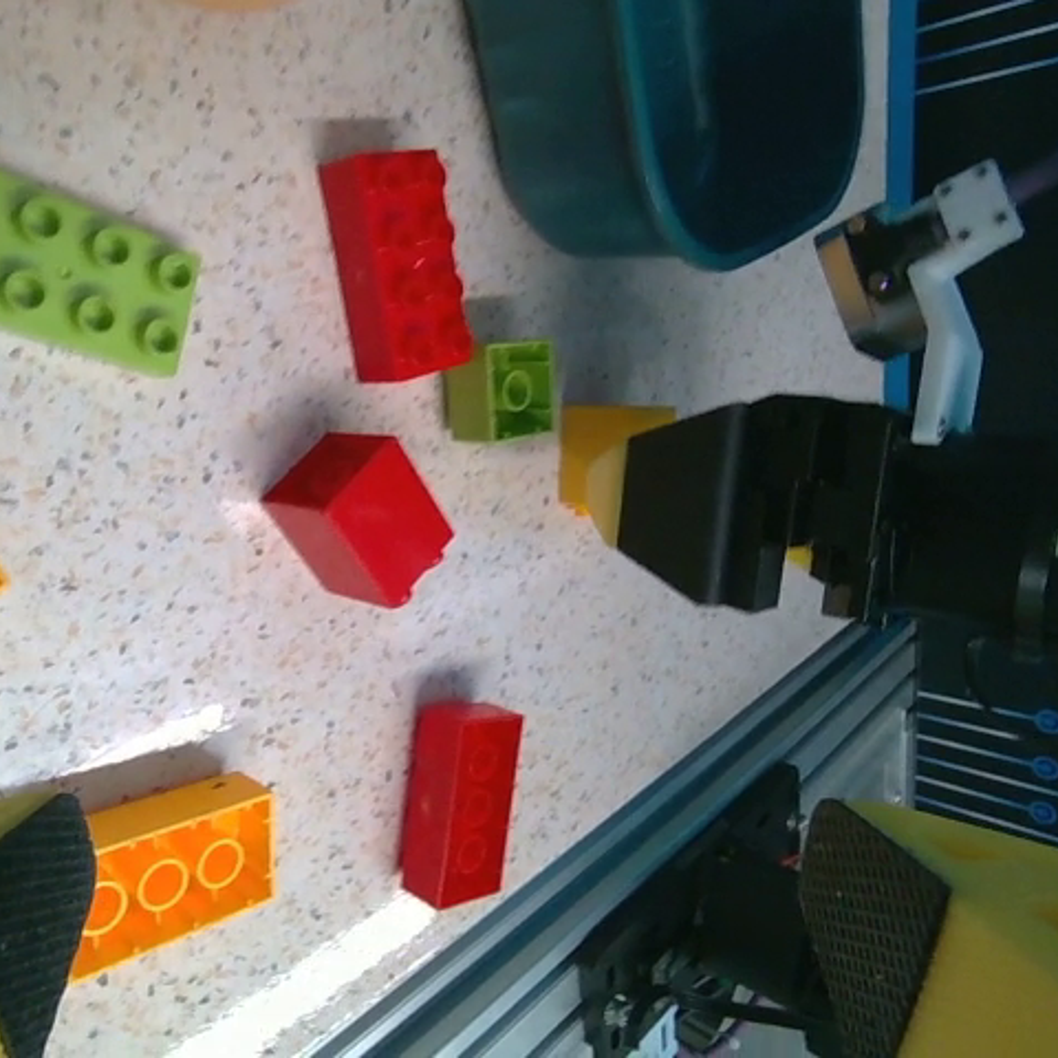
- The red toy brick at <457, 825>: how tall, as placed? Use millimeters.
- 24 millimeters
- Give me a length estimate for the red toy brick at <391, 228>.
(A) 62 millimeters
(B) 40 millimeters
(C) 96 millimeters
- (A) 62 millimeters
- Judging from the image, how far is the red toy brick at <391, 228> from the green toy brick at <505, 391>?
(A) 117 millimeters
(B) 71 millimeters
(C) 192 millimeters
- (B) 71 millimeters
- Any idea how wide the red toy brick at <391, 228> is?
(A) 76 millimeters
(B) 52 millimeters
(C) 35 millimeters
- (C) 35 millimeters
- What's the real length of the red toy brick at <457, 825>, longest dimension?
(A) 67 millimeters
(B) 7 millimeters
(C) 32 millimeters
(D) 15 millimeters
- (A) 67 millimeters
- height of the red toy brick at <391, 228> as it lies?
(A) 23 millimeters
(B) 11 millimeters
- (A) 23 millimeters
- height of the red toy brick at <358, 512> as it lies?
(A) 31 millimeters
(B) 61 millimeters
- (A) 31 millimeters
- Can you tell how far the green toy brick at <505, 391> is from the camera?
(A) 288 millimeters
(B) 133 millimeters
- (A) 288 millimeters
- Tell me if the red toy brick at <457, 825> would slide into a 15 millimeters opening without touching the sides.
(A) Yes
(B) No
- (B) No
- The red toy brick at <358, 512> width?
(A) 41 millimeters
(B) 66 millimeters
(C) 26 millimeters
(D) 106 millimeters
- (A) 41 millimeters
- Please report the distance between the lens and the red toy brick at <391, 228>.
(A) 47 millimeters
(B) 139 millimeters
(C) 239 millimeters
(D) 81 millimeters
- (C) 239 millimeters
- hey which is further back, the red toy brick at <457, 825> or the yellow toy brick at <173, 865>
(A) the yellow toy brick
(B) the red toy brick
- (B) the red toy brick
